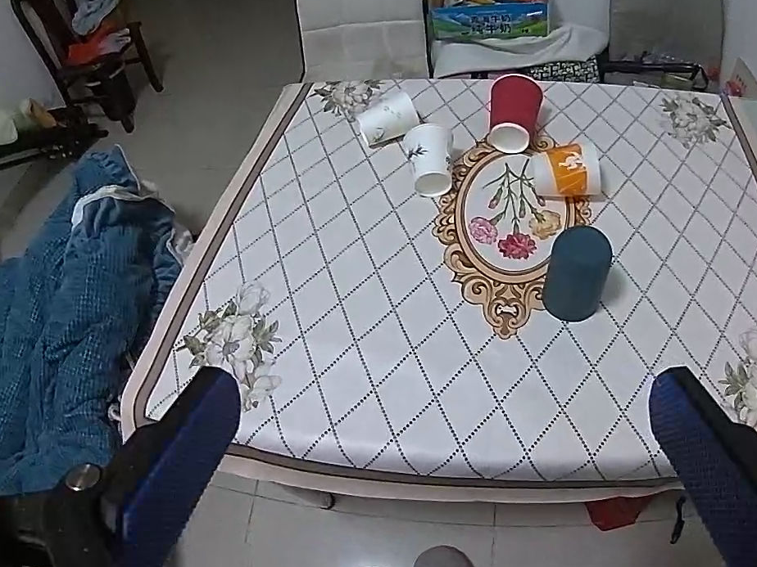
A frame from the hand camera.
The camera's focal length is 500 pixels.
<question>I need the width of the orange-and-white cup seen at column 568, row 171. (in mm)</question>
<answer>Roughly 95 mm</answer>
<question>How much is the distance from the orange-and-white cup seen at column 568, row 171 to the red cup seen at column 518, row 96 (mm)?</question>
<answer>Roughly 177 mm</answer>
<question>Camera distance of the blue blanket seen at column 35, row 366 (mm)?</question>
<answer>Roughly 833 mm</answer>
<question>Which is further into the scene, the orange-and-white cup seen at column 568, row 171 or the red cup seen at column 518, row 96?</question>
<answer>The red cup</answer>
